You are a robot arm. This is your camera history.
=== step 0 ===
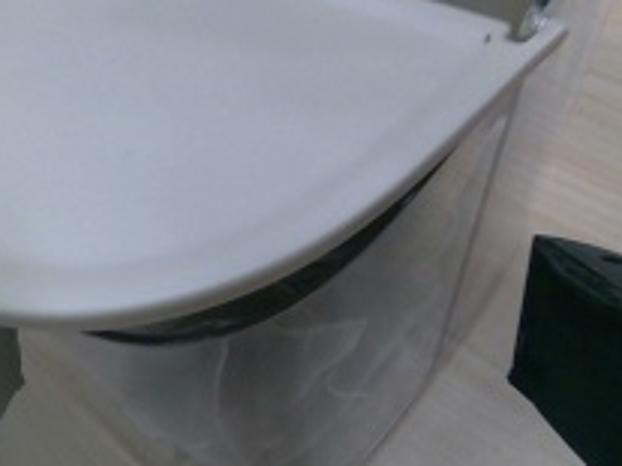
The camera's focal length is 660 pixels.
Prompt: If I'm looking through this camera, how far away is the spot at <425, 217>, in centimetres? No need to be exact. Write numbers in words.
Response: twelve centimetres

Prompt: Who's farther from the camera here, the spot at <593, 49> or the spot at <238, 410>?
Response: the spot at <593, 49>

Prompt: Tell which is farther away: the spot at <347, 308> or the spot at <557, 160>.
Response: the spot at <557, 160>

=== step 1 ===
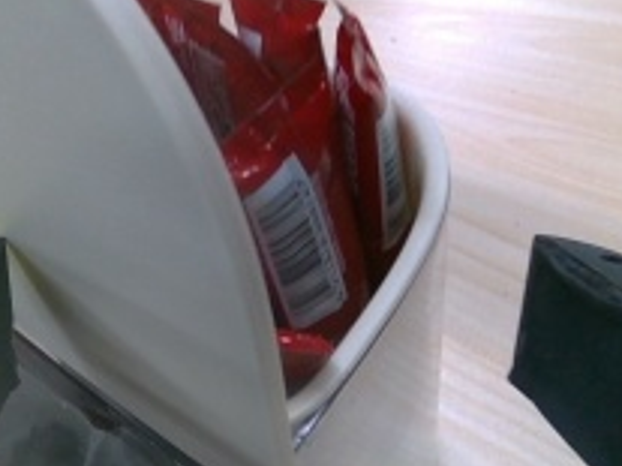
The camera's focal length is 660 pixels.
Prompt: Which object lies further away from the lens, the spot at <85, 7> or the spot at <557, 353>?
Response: the spot at <557, 353>

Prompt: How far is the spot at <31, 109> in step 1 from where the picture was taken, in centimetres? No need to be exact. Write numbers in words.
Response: six centimetres

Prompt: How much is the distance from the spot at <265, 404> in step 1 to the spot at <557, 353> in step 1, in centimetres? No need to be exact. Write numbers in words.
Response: four centimetres

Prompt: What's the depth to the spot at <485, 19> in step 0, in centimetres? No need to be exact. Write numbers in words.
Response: eleven centimetres

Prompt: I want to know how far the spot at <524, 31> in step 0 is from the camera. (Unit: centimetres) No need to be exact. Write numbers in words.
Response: eleven centimetres

